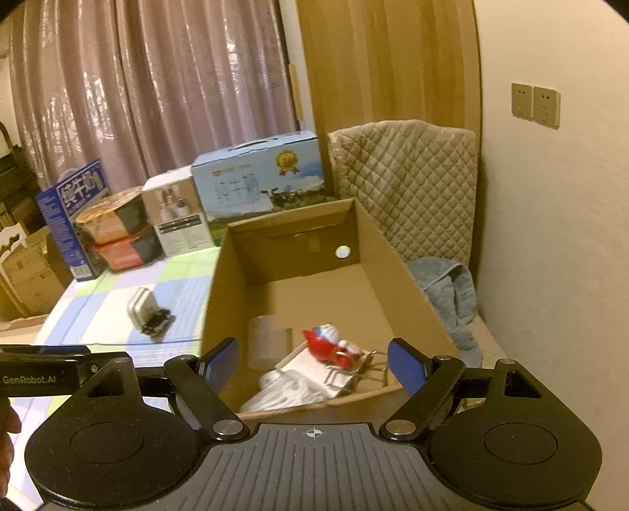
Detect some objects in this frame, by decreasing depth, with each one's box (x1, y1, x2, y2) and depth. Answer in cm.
1. gray blue towel: [407, 256, 482, 367]; 76.1 cm
2. quilted beige chair: [328, 120, 504, 367]; 72.3 cm
3. instant noodle bowl: [94, 226, 162, 271]; 62.7 cm
4. white product box: [142, 166, 214, 257]; 59.3 cm
5. blue milk carton box: [191, 131, 326, 244]; 59.2 cm
6. instant noodle bowl: [75, 186, 147, 245]; 56.0 cm
7. blue milk carton box: [35, 160, 110, 281]; 54.5 cm
8. open cardboard box: [203, 199, 457, 420]; 52.2 cm
9. clear plastic container: [247, 315, 292, 371]; 38.7 cm
10. red and white toy: [302, 324, 362, 371]; 34.6 cm
11. clear plastic bag: [240, 371, 329, 413]; 31.7 cm

